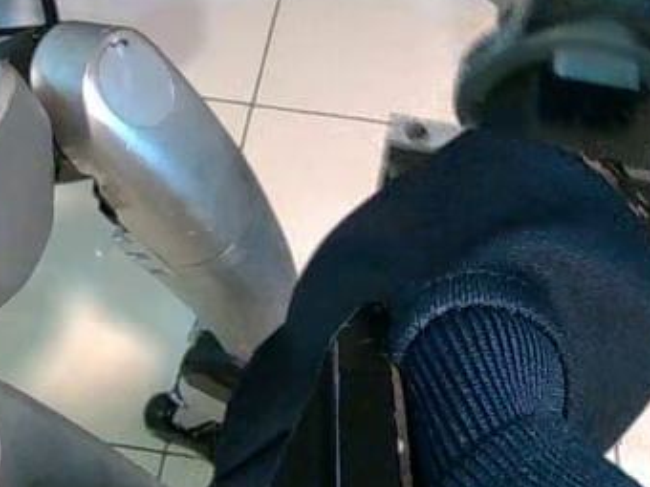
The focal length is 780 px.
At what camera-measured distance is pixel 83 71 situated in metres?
0.37

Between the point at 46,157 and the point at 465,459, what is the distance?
318mm

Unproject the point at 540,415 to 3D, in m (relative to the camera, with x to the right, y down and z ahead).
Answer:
(0.022, 0.017, 0.078)

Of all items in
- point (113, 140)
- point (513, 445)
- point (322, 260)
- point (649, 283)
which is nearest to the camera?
point (513, 445)

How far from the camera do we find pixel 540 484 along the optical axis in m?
0.07

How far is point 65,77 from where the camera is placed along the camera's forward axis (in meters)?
0.37

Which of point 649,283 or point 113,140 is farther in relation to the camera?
point 113,140

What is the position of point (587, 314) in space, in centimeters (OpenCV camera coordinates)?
(3.8, 1.0, 11.2)

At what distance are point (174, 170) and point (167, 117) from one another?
0.03m

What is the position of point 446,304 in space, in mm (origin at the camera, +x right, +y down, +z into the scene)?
(13, 7, 86)

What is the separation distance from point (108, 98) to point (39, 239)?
76 millimetres

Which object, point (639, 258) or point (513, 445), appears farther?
point (639, 258)

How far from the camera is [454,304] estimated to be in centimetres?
8.6

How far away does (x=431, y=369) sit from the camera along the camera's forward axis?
0.269 feet

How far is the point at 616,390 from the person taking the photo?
0.12 meters

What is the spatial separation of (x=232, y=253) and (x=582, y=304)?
373 mm

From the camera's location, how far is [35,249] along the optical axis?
14.18 inches

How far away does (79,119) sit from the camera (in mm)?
376

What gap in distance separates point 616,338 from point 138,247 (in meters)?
0.39

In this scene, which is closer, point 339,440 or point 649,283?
point 339,440

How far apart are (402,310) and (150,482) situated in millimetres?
358

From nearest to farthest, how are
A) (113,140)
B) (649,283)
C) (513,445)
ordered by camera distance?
(513,445)
(649,283)
(113,140)

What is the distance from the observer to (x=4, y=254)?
33.6 centimetres
